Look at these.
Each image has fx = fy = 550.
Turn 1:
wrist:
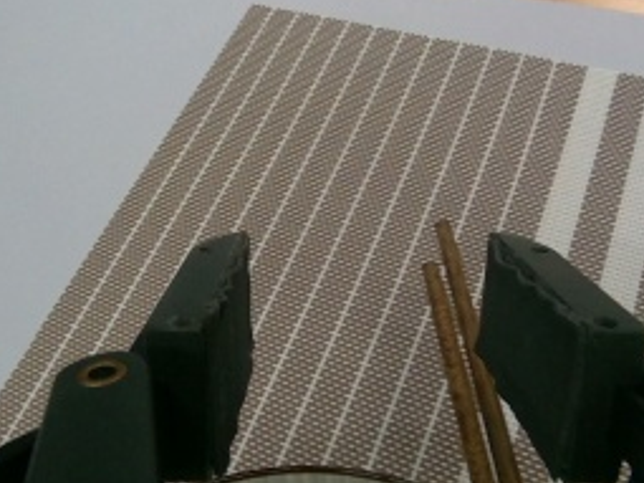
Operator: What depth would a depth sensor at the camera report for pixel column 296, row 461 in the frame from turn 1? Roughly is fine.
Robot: about 6 inches
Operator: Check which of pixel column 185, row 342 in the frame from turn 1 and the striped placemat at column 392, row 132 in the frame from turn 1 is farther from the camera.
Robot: the striped placemat at column 392, row 132 in the frame from turn 1
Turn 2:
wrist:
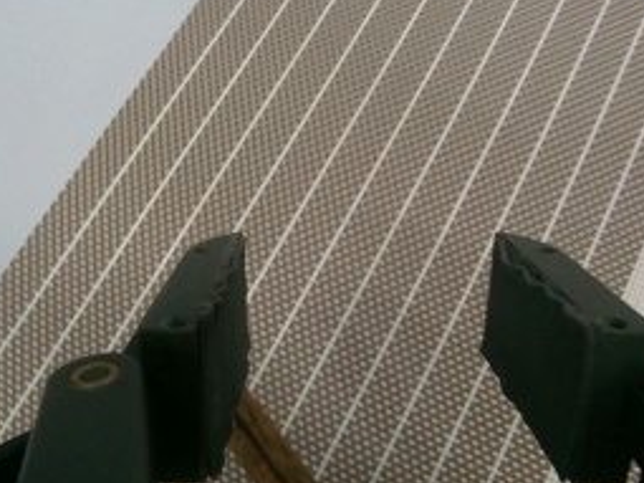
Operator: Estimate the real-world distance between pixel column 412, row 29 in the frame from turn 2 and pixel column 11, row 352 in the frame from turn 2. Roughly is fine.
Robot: about 6 inches
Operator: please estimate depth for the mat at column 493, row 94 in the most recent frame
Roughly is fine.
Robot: about 6 inches
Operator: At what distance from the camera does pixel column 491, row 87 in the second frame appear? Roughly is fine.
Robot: about 6 inches
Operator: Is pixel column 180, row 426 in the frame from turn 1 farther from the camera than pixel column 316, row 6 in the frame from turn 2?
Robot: no
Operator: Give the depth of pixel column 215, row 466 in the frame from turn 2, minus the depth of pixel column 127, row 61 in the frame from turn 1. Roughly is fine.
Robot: -7 inches
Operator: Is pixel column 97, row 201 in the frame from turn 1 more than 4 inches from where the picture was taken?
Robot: yes
